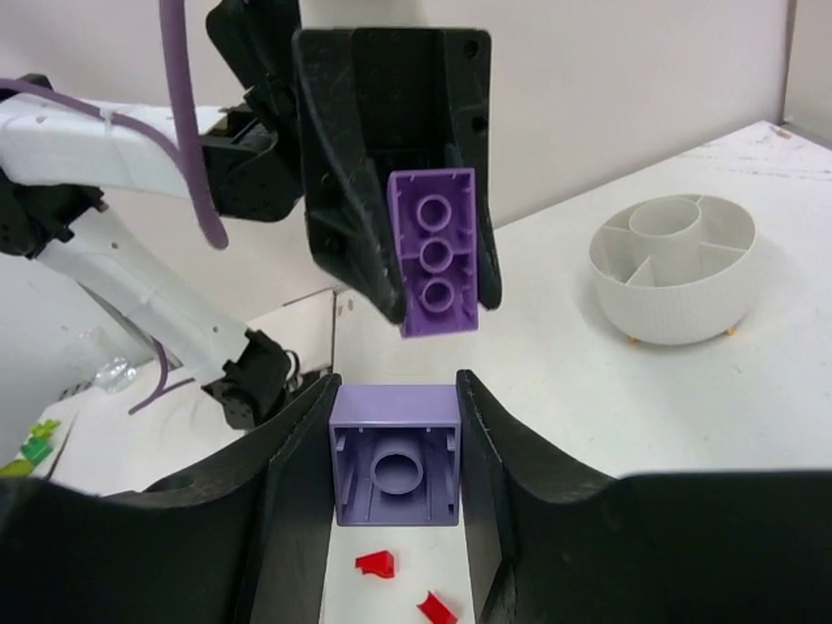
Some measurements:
Straight-line distance, gripper fingertips to the purple brick at <432, 202> (meters)? Leave out the unit. -> 0.08
